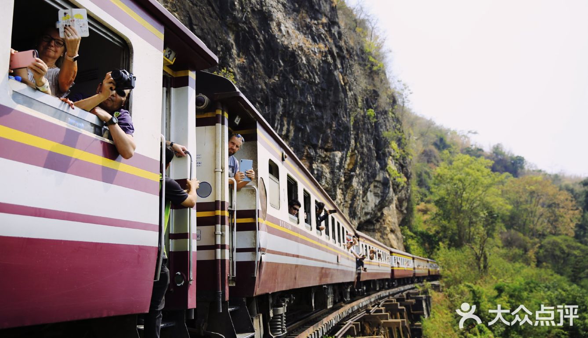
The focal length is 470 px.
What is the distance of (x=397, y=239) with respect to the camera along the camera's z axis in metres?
38.3

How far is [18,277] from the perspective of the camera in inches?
93.2

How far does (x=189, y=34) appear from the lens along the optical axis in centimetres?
422

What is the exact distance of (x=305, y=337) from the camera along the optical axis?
317 inches

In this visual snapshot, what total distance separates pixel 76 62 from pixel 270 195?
3.83 meters

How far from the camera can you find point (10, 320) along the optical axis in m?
2.33

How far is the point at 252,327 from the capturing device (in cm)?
559

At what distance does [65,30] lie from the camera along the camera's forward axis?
274cm

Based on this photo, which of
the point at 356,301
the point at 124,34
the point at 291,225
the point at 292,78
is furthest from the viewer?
the point at 292,78

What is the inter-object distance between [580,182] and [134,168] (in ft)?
263

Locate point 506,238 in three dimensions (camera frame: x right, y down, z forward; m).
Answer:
(27.19, 8.86, 60.38)

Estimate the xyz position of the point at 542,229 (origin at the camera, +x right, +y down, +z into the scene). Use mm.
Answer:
(32111, 7808, 60969)

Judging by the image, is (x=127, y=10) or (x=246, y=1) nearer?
(x=127, y=10)

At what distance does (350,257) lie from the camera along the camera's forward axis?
47.0 feet

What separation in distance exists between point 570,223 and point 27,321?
222 ft

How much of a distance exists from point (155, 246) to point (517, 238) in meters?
63.4

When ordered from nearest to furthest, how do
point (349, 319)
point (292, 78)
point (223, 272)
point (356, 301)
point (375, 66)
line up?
point (223, 272) → point (349, 319) → point (356, 301) → point (292, 78) → point (375, 66)

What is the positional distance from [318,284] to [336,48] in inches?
621

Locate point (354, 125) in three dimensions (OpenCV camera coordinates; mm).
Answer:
(3301, -2372, 25594)

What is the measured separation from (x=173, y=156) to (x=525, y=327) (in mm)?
17120

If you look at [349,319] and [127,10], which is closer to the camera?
[127,10]

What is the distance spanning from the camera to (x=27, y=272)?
2420 mm

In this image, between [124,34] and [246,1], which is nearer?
[124,34]
